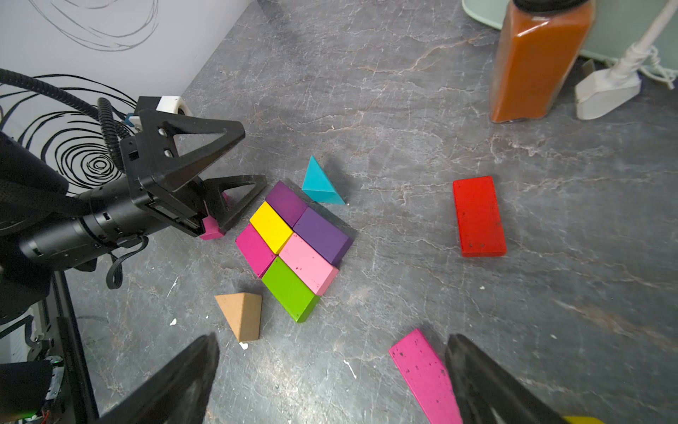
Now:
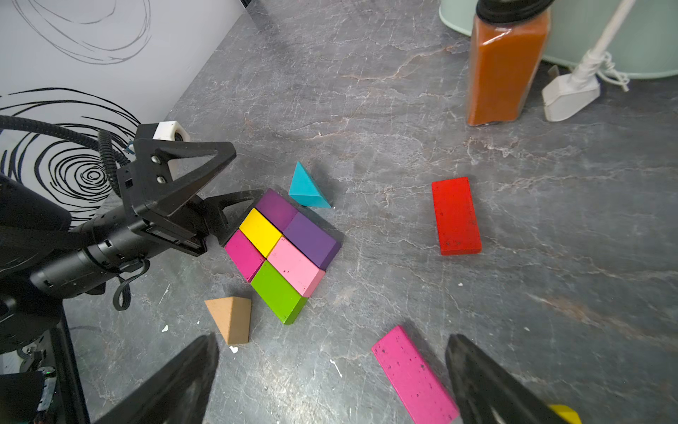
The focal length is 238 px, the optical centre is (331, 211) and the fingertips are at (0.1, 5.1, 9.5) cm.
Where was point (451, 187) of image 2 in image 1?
[474, 186]
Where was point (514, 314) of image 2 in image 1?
[540, 320]
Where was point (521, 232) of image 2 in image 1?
[547, 235]
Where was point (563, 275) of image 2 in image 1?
[594, 282]
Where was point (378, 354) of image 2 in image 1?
[395, 357]
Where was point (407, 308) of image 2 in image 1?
[425, 311]
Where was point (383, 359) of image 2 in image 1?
[401, 362]
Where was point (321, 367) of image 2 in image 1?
[334, 367]
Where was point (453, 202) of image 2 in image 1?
[476, 202]
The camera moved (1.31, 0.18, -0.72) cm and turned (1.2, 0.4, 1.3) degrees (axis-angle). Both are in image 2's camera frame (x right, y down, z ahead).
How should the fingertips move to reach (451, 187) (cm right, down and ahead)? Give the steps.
Match in image 1: (474, 186)
Lens distortion: small
With the camera's turn undone = (474, 186) rotated by (-1.2, -0.4, -1.3) degrees = (471, 188)
Disparity in x = 471 - 451 = 20 px
Pixels from centre = 471 - 331 = 140 px
Depth = (focal length × move right - pixels from centre × move ahead) / disparity = (238 × 1.31 - 140 × (-0.72)) / 20 = (311.78 - (-100.8)) / 20 = 412.58 / 20 = 20.6 cm
Right of the camera ≈ 10.4 cm
Down from the camera ≈ -1.9 cm
Offset = (right, down, depth) - fingertips = (10.4, -1.9, 20.6) - (0.1, 5.1, 9.5) = (10.3, -7.0, 11.1) cm
Between the fingers? no
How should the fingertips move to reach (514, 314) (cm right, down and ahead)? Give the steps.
Match in image 1: (540, 320)
Lens distortion: small
With the camera's turn undone = (540, 320) rotated by (-1.2, -0.4, -1.3) degrees = (542, 321)
Disparity in x = 542 - 514 = 28 px
Pixels from centre = 542 - 331 = 211 px
Depth = (focal length × move right - pixels from centre × move ahead) / disparity = (238 × 1.31 - 211 × (-0.72)) / 28 = (311.78 - (-151.92)) / 28 = 463.7 / 28 = 16.6 cm
Right of the camera ≈ 12.8 cm
Down from the camera ≈ 6.7 cm
Offset = (right, down, depth) - fingertips = (12.8, 6.7, 16.6) - (0.1, 5.1, 9.5) = (12.7, 1.6, 7.1) cm
Between the fingers? no
